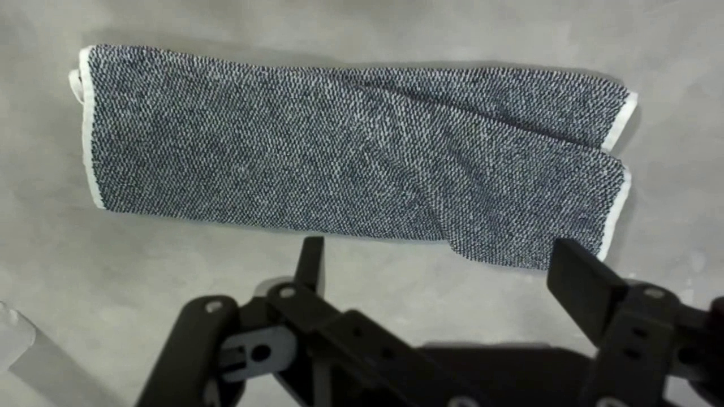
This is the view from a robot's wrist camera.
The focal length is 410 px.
Please work out how wide the towel is.
(a) 7.0 cm
(b) 13.5 cm
(c) 50.0 cm
(d) 25.9 cm
b
Please tell me how long the towel is.
(a) 41.8 cm
(b) 179.7 cm
(c) 20.2 cm
(d) 86.7 cm
a
What depth does the camera see the towel at?
(a) 13.9 cm
(b) 6.4 cm
(c) 65.5 cm
(d) 30.2 cm
d
